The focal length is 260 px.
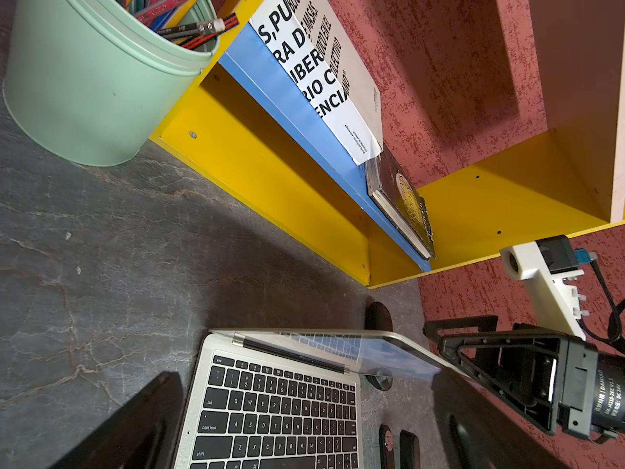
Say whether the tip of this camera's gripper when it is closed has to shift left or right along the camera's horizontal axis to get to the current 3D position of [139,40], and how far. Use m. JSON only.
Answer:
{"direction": "left", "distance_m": 0.103}

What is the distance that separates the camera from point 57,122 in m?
0.202

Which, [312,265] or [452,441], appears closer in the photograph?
[452,441]

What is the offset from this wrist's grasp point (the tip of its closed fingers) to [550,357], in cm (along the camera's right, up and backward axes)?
(17.3, -3.2, -9.8)

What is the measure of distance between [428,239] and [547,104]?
11.01 inches

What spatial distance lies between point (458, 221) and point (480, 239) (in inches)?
2.16

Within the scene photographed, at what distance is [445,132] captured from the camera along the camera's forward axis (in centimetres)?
59.2

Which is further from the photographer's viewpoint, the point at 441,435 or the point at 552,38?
the point at 552,38

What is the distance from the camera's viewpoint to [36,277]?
0.195 m

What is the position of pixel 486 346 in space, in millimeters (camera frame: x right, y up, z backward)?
(139, -84, -215)

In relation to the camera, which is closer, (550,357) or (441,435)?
(441,435)

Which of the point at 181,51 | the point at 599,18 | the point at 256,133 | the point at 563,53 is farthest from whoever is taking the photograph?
the point at 256,133

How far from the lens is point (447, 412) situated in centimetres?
8.7

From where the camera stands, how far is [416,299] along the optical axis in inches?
33.45

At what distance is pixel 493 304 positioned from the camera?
80.6 cm

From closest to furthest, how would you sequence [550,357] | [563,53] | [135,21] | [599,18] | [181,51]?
[135,21] < [181,51] < [550,357] < [599,18] < [563,53]

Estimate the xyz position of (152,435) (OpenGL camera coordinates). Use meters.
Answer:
(-0.049, -0.058, -0.080)

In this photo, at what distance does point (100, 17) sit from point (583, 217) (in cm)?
60.4

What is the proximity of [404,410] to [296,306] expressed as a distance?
0.370 meters

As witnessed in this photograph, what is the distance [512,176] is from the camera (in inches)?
19.81

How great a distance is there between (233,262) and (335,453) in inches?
11.42

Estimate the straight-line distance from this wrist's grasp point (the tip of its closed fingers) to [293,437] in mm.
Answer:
293

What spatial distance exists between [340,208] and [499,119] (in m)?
0.373

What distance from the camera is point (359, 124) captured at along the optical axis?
1.117 feet

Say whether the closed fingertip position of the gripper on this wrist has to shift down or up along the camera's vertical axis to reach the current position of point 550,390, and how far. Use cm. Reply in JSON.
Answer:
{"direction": "down", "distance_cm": 5.3}

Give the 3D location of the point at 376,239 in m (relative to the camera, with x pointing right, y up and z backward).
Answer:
(0.157, -0.012, -0.651)

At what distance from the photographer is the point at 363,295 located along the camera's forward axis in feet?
1.921
